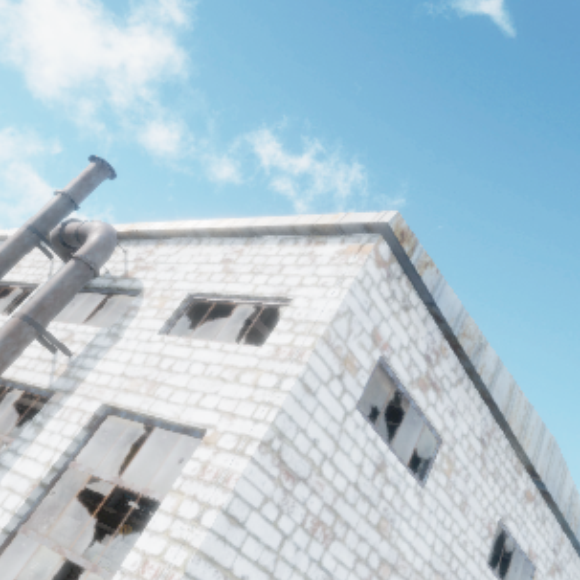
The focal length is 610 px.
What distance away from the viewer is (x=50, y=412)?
12643 millimetres

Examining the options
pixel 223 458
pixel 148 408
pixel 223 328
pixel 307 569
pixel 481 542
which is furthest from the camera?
pixel 223 328

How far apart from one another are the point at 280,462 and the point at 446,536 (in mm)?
5423

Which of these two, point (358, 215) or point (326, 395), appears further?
point (358, 215)

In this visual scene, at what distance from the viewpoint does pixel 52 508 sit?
12.1 m

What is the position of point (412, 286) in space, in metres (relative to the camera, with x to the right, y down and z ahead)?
(2.42, -0.05, 11.64)

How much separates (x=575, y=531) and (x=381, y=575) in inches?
363

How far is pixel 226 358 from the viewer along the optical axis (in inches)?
426

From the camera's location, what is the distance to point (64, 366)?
13606 mm

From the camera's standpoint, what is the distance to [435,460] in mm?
12424

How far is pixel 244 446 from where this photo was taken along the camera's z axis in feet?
30.2

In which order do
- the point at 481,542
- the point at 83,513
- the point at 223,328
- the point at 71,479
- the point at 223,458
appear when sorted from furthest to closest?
the point at 83,513 → the point at 223,328 → the point at 481,542 → the point at 71,479 → the point at 223,458

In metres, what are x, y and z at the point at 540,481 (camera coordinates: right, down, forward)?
(6.58, 4.98, 15.69)

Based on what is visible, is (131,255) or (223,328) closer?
(131,255)

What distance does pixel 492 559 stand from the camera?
74.9 ft

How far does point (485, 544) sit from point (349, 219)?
8.24m

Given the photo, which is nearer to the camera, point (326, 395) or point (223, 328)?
point (326, 395)

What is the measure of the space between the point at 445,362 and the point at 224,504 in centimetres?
569

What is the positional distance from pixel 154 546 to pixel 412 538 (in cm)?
520

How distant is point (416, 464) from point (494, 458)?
607cm

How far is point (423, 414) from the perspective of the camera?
12092 mm

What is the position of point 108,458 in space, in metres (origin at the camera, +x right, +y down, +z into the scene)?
(-3.18, 3.06, 12.78)

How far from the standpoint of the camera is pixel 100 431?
1186cm
